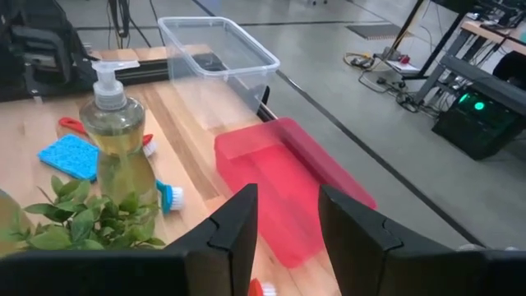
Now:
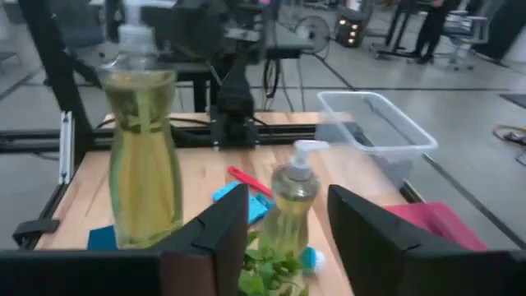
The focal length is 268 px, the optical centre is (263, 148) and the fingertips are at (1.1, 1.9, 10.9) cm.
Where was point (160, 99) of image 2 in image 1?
out of view
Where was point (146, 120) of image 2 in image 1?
out of view
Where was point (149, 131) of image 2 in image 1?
out of view
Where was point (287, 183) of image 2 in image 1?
[100, 116]
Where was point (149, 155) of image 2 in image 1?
out of view
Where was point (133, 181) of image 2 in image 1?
out of view
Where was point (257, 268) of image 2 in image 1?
[72, 219]
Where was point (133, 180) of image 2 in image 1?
out of view
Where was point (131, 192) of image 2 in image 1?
out of view
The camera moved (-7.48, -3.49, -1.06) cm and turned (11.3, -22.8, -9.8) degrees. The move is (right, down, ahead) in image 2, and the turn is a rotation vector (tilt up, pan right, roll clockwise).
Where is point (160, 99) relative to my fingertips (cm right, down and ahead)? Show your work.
Same point in image 1: out of view, so can't triangulate
Depth by eye ~ 24.1 cm
Right of the camera = (x - centre x) * depth / focal length = (160 - 263) * 24.1 / 268 = -9.3 cm
Down from the camera = (y - centre y) * depth / focal length = (99 - 148) * 24.1 / 268 = -4.4 cm
From the fingertips = (right, down, depth) - fingertips = (-9.3, -4.4, 24.1) - (1.1, 1.9, 10.9) = (-10.4, -6.3, 13.2) cm
Between the fingers? no
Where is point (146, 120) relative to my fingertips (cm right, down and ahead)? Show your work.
Same point in image 1: out of view, so can't triangulate
Depth by eye ~ 24.5 cm
Right of the camera = (x - centre x) * depth / focal length = (146 - 263) * 24.5 / 268 = -10.7 cm
Down from the camera = (y - centre y) * depth / focal length = (120 - 148) * 24.5 / 268 = -2.6 cm
From the fingertips = (right, down, depth) - fingertips = (-10.7, -2.6, 24.5) - (1.1, 1.9, 10.9) = (-11.8, -4.5, 13.6) cm
Between the fingers? no
